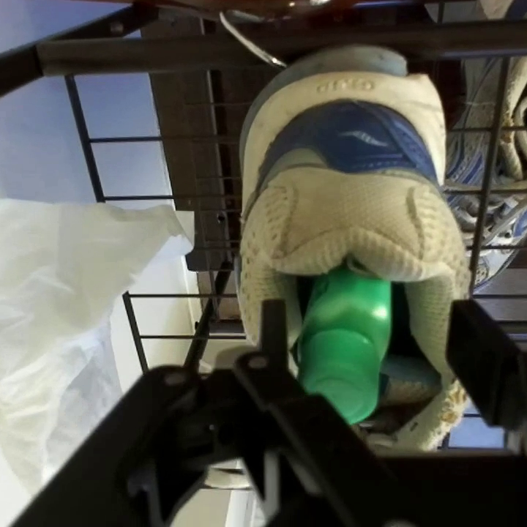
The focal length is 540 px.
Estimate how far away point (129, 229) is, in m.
0.241
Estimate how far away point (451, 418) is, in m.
0.186
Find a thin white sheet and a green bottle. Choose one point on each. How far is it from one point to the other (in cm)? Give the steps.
Thin white sheet: at (42, 293), depth ≈ 20.6 cm
Green bottle: at (346, 330), depth ≈ 15.6 cm
Gap in the image plane ≈ 11.0 cm
Depth gap = 20.6 - 15.6 = 5.0 cm
Total distance = √(gap in the image plane² + depth gap²) = √(11.0² + 5.0²) = 12.1 cm
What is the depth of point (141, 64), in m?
0.228
